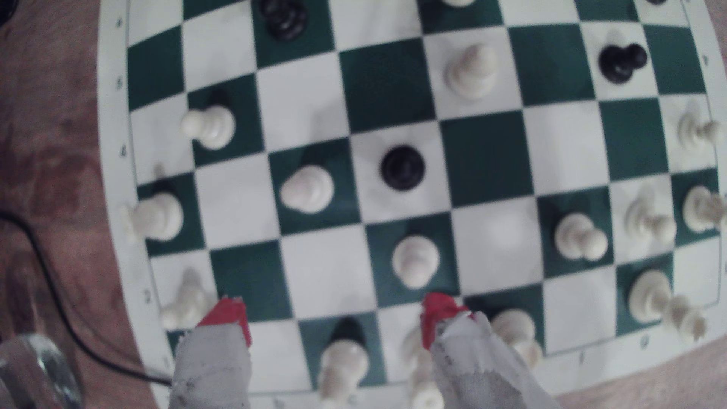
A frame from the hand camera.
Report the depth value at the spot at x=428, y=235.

Roughly 198 mm

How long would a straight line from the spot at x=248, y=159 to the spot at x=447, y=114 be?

Roughly 89 mm

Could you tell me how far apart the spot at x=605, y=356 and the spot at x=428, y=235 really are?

Roughly 110 mm

